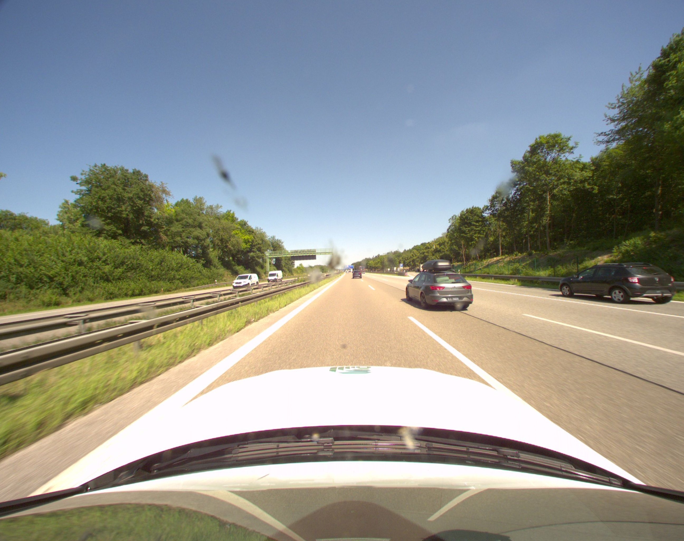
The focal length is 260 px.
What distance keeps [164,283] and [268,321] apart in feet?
117

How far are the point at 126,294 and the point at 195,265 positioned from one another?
16.8m

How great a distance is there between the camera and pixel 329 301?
13490 millimetres

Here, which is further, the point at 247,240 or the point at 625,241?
the point at 247,240

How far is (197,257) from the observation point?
47493 mm

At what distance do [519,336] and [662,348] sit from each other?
223 cm

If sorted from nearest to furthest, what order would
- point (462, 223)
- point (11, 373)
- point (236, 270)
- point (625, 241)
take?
point (11, 373) → point (625, 241) → point (462, 223) → point (236, 270)

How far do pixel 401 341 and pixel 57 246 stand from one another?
119 ft

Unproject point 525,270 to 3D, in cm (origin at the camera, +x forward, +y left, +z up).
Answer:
(2771, -1937, -11)

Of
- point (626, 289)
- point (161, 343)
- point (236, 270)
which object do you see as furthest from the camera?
point (236, 270)

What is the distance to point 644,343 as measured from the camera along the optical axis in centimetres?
511

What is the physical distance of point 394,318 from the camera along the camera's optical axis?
27.6 ft

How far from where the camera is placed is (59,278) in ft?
75.0

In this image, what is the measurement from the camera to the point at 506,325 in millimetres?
7009

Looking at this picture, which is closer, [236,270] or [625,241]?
[625,241]

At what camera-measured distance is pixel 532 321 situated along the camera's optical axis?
7.41 m

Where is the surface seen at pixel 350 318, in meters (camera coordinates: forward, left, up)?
(8.69, -0.14, -1.64)

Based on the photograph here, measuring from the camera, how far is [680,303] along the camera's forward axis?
31.2 ft

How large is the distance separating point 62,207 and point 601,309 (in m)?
86.9

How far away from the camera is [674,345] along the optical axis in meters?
4.91

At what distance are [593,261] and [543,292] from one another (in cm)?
896

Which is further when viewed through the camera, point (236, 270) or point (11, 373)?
point (236, 270)

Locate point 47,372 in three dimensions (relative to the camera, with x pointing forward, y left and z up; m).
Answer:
(3.01, 3.51, -1.20)
